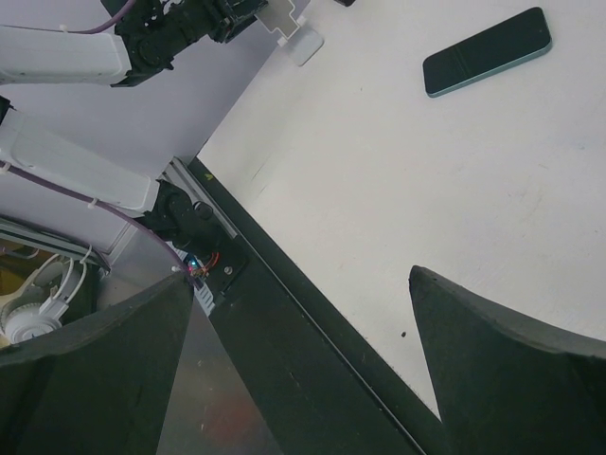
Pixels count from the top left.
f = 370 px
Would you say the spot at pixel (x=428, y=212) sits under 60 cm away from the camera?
Yes
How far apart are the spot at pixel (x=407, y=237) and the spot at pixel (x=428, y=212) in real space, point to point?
Roughly 3.8 cm
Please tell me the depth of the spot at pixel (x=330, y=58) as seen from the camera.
Roughly 65.5 cm
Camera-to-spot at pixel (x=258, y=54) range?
Roughly 84.2 cm
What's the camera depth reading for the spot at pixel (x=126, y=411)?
Roughly 9.5 cm
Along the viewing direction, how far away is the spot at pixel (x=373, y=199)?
Roughly 49.4 cm
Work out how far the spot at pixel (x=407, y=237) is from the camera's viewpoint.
Roughly 44.5 cm
